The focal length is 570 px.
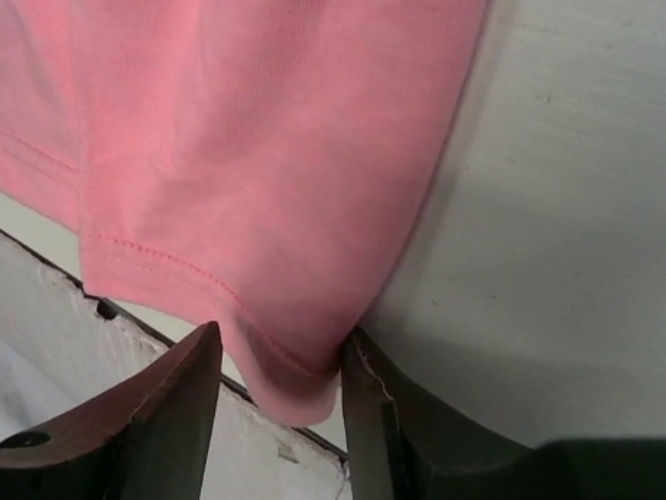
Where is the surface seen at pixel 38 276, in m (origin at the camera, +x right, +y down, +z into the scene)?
(-0.133, 0.012, 0.247)

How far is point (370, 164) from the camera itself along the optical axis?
113 millimetres

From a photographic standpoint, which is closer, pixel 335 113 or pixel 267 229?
pixel 335 113

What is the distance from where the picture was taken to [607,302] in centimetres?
10.4

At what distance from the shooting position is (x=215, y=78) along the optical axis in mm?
118

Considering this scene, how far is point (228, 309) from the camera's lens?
0.499ft

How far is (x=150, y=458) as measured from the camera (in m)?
0.079

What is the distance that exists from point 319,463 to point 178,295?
7.1 centimetres

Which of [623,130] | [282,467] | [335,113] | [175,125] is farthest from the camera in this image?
[282,467]

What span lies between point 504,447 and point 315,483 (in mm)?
128

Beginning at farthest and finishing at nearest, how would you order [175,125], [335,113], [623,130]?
1. [175,125]
2. [335,113]
3. [623,130]

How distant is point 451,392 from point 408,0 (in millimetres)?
87

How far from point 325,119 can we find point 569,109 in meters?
0.045

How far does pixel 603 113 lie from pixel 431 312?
0.182 feet

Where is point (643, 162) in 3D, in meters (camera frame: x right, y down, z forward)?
(0.048, -0.013, 0.090)

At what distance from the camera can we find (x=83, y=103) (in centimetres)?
14.6

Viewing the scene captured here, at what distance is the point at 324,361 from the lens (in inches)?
5.77

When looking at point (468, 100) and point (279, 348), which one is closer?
point (468, 100)

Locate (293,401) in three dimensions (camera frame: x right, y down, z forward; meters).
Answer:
(-0.011, 0.041, 0.153)

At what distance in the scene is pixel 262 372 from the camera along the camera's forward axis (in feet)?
0.499

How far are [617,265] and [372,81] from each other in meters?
0.054

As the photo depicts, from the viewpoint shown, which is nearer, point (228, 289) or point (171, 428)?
point (171, 428)

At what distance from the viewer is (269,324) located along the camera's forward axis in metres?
0.145
